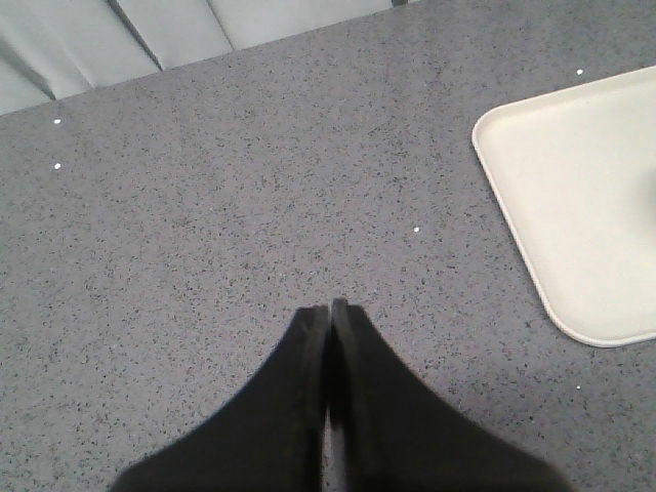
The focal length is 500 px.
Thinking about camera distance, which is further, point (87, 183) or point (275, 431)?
point (87, 183)

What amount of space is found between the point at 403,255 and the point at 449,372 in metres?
0.095

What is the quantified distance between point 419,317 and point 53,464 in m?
0.279

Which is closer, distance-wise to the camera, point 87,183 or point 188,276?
point 188,276

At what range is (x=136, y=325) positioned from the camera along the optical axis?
1.336 ft

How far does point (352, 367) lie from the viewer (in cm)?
8.9

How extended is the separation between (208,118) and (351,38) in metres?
0.181

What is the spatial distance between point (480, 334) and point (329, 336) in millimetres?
258

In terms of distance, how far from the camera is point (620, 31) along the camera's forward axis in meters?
0.475

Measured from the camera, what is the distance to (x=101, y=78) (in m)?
0.598

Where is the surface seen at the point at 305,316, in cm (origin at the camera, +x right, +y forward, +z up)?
(-0.5, 11.3, -2.1)

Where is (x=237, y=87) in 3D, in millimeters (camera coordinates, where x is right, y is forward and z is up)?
(-101, 554, 149)

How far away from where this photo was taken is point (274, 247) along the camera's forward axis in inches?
16.61

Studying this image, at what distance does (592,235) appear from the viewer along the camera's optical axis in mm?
364

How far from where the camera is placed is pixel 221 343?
382mm

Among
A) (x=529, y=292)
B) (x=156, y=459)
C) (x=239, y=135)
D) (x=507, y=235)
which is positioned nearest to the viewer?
(x=156, y=459)

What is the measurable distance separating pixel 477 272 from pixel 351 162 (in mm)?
154

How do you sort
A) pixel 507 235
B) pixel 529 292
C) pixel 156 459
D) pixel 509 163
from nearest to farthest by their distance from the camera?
pixel 156 459
pixel 529 292
pixel 507 235
pixel 509 163

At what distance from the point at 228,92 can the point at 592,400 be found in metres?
0.442

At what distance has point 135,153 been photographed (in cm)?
52.7

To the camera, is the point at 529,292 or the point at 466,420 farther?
the point at 529,292

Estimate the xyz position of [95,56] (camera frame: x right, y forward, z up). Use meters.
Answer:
(-0.264, 0.573, 0.188)

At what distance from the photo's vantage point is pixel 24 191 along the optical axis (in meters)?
0.531
